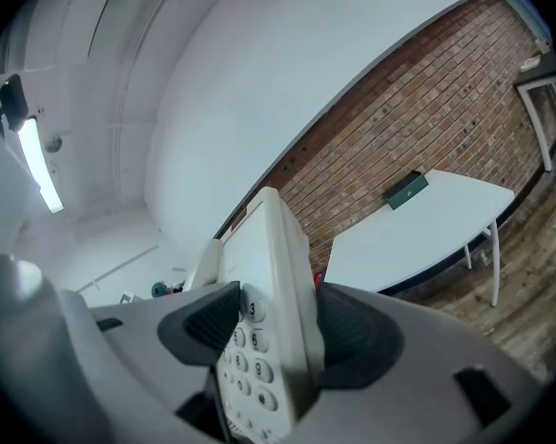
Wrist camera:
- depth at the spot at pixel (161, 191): 1.779 m.
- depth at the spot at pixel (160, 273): 2.004 m.
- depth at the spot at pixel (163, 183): 1.673 m.
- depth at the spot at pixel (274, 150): 0.860 m.
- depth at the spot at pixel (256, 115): 0.808 m.
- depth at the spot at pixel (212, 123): 0.974 m.
